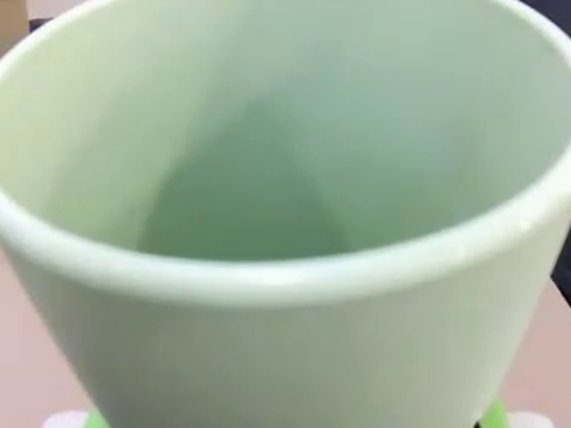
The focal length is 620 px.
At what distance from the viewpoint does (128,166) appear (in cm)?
10.7

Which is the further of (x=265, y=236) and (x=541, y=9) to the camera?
(x=541, y=9)

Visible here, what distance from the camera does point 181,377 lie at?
0.060m

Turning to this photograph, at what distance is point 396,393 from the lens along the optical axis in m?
0.063

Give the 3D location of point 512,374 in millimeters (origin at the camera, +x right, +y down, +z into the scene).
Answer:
(120, 85, 301)

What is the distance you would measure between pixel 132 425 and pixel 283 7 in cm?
7.5

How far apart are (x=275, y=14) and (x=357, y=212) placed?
43 millimetres

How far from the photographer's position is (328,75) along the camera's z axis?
11.1 cm

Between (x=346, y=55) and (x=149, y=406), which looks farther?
(x=346, y=55)

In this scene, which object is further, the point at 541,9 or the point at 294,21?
the point at 541,9

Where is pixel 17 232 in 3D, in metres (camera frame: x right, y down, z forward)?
(-0.026, 0.002, 0.056)

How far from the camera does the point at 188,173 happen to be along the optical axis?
0.117m

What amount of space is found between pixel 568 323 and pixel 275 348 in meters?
0.325

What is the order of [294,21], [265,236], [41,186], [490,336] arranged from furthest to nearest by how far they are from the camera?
[265,236]
[294,21]
[41,186]
[490,336]

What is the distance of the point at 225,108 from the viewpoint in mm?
113

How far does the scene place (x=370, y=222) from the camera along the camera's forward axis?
0.408 ft

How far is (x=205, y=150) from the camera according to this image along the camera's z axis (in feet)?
0.382

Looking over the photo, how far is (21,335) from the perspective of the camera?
0.308 meters

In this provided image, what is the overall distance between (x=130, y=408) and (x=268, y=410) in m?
0.019

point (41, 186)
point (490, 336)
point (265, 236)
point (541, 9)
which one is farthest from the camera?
point (541, 9)

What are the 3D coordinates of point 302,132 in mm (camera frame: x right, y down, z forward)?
(3, -16, 118)

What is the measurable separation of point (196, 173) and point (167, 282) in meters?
0.067
